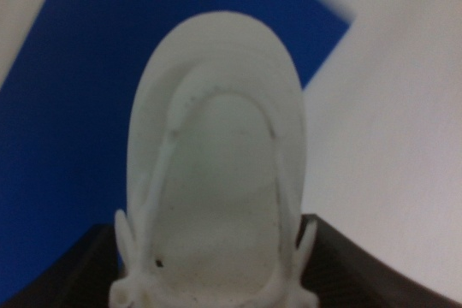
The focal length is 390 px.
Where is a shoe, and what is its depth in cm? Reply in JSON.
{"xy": [219, 162], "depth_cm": 13.2}
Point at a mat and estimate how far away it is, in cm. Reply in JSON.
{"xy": [61, 146], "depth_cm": 16.7}
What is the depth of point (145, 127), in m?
0.156
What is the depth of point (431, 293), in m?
0.073
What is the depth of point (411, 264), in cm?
18.5
